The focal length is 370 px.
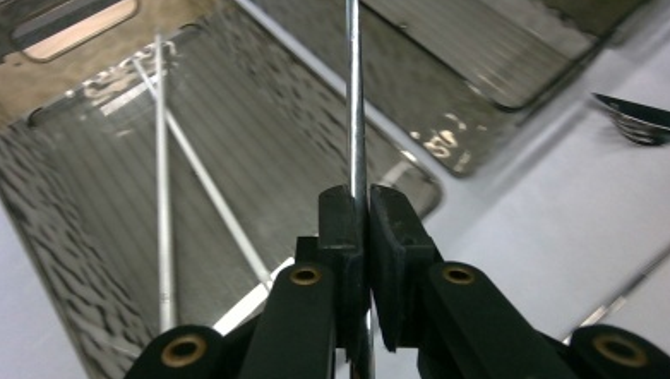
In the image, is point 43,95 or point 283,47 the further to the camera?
point 43,95

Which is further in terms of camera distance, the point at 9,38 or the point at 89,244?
the point at 9,38

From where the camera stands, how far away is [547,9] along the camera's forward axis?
297mm

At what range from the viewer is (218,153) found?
258mm

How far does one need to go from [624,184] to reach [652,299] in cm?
7.5

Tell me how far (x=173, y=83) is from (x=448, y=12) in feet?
0.770

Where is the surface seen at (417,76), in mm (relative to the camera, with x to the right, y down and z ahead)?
(48, -66, 217)

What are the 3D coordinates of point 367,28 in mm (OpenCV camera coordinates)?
(20, -98, 226)

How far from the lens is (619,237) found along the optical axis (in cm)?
23.4

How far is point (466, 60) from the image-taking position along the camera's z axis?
296 mm

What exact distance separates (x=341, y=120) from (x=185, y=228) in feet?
0.395

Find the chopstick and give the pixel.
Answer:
(355, 105)

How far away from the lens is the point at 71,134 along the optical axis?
0.266 meters

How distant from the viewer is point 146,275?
0.220m

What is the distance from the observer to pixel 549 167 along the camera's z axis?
0.256 m

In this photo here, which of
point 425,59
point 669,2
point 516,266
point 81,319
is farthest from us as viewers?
point 669,2

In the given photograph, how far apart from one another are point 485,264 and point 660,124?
0.168 m

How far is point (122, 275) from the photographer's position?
0.724 ft
